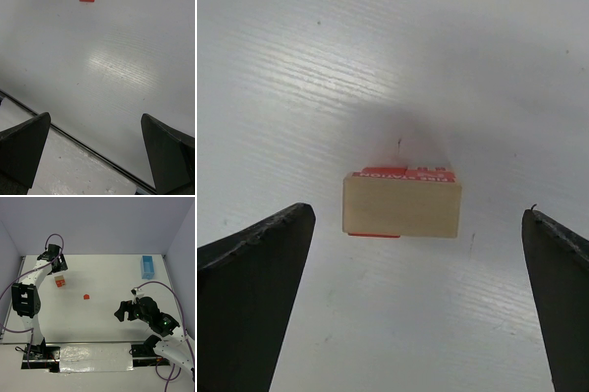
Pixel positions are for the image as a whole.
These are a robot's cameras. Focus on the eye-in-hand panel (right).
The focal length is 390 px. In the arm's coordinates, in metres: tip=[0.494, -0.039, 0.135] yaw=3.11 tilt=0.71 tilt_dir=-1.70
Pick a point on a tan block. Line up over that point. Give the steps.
Tan block: pixel (402, 209)
Spot straight below the gripper: (411, 190)
Gap right in the picture ≈ -0.005 m
Gap up in the picture ≈ -0.010 m
Picture right, in the arm's axes = (cos(yaw), sin(yaw)) = (cos(3.11), sin(3.11)) = (-1.000, 0.032)
Picture up, in the arm's axes = (-sin(yaw), cos(yaw)) = (-0.032, -1.000)
Move = gap right * picture right + gap up * picture up = -0.005 * (-1.000, 0.032) + (-0.010) * (-0.032, -1.000) = (0.005, 0.010) m
Target = tip + move = (0.494, -0.039) + (0.005, 0.010) = (0.499, -0.029) m
Distance to move = sqrt(0.005^2 + 0.010^2) = 0.011 m
Lined up already (within 0.02 m)? 0.011 < 0.02, so yes
